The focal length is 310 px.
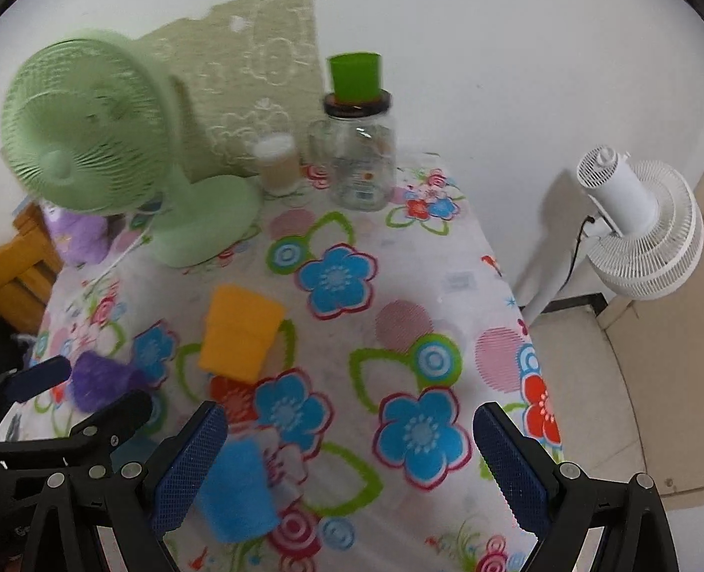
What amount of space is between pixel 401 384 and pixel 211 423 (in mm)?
185

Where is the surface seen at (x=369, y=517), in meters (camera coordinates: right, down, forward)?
(0.014, 0.176, 0.186)

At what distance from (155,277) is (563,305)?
1309mm

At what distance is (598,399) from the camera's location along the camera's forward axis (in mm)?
835

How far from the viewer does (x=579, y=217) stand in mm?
609

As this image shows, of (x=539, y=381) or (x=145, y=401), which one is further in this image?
(x=539, y=381)

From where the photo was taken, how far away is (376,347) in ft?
0.889

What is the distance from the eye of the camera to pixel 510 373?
24.4 centimetres

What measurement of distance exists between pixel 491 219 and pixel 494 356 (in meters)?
0.447

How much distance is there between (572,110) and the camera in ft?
1.271

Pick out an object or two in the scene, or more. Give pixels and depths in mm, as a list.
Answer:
- flowered tablecloth (402,296): 301 mm

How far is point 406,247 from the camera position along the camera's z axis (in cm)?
33.8

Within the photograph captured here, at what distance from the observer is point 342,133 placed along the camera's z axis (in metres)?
0.294

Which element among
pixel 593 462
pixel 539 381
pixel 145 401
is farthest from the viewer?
pixel 593 462

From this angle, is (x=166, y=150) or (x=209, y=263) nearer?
(x=166, y=150)

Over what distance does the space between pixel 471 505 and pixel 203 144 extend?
550mm

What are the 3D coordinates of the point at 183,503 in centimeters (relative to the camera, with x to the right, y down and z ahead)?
(-5.0, 6.2, 6.3)

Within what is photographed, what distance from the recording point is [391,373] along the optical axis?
0.256 meters
